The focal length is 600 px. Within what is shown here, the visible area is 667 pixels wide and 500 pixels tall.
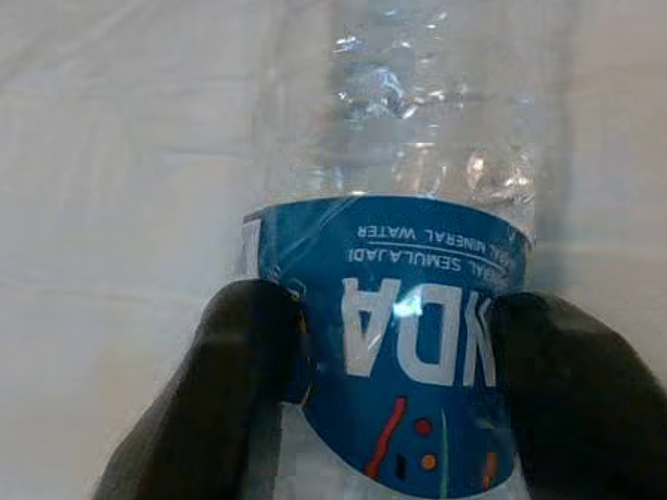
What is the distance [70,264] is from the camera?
179 mm

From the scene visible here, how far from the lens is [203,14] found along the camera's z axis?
0.642 ft

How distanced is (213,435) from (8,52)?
23.2 centimetres

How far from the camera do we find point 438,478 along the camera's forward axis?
0.289 ft

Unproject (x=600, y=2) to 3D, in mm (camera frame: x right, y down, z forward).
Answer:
(58, -53, 130)

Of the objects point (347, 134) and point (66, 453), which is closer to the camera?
point (347, 134)

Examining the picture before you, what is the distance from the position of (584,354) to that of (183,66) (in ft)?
0.510

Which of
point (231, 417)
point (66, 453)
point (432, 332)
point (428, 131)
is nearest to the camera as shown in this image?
point (231, 417)

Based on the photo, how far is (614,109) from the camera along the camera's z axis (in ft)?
0.396

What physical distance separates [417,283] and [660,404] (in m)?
0.038

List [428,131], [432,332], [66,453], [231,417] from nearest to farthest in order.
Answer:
[231,417]
[432,332]
[428,131]
[66,453]

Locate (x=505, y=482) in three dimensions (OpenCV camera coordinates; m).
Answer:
(0.027, 0.037, 0.094)

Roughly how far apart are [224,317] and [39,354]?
0.108 metres

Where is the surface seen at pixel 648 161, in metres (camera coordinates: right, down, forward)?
(0.060, -0.017, 0.115)

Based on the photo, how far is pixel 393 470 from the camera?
0.089 m

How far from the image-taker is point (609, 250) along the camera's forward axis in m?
0.112

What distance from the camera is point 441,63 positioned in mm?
122

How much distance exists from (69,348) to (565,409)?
0.453 ft

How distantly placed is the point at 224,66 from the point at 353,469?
0.420 feet

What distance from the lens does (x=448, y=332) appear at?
0.092 m

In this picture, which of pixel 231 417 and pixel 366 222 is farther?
pixel 366 222

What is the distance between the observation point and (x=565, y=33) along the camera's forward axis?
128 millimetres

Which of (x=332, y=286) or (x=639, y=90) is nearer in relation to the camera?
(x=332, y=286)
